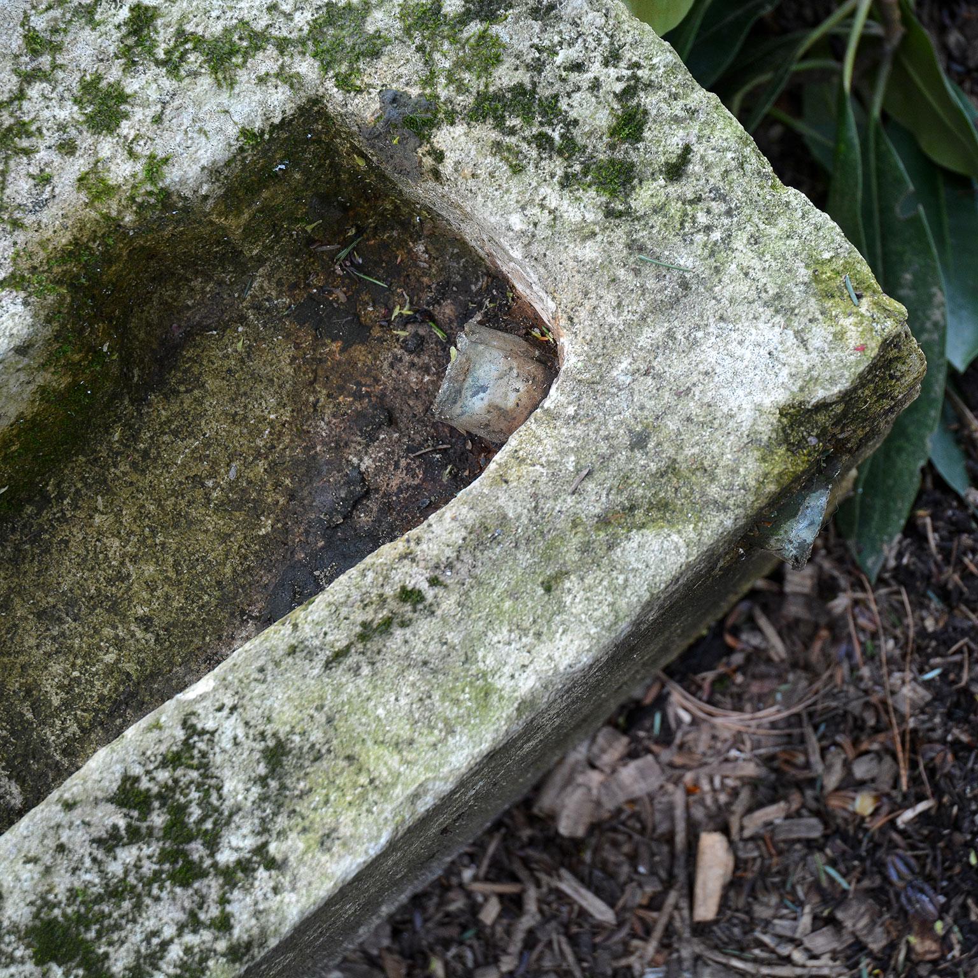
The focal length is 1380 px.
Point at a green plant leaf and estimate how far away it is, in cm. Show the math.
Position in the image: (929, 330)
Opposite edges: (874, 577), (878, 123)
Size in pixels = sqrt((878 - 874)^2 + (577 - 123)^2) = 454 px
True size: about 19.0 cm
Distance = focal length * true size / size in pixels = 1380 * 19.0 / 454 = 57.8 cm
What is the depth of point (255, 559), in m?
0.475
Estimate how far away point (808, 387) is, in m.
0.414
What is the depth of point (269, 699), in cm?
40.8
